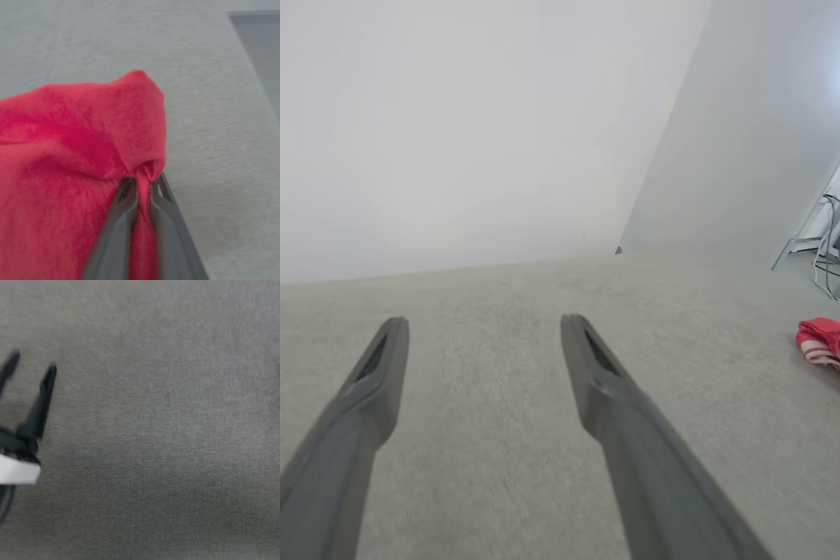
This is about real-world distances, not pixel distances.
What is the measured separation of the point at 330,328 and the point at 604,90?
483mm

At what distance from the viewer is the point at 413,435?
0.602 feet

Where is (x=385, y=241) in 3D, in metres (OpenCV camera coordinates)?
(-0.217, -0.047, 0.450)

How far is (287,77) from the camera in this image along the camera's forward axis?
30.1 centimetres

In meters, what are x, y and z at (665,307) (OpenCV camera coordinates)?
(0.093, 0.025, 0.369)

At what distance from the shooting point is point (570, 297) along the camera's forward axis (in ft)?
1.12

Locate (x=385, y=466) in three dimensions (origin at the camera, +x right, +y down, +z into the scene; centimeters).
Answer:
(-8.0, 8.7, 16.6)

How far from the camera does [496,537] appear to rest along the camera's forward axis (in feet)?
0.52

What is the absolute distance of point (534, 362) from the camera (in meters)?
0.26

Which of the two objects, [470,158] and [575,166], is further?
[575,166]

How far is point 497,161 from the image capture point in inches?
19.48

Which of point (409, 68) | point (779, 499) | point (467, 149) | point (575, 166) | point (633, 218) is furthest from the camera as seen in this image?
point (633, 218)

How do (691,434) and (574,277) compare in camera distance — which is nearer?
(691,434)

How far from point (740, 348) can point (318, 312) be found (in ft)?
1.07

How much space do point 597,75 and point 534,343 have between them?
0.41 meters

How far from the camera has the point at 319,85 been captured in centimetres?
32.1

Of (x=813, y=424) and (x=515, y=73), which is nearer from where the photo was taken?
(x=813, y=424)

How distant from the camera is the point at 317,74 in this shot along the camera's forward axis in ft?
1.03

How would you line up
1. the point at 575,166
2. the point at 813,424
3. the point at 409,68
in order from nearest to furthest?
the point at 813,424 < the point at 409,68 < the point at 575,166

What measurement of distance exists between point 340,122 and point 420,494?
356mm

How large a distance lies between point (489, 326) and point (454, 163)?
0.27m

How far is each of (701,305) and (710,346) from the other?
6.9 centimetres

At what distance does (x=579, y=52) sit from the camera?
48.7 centimetres
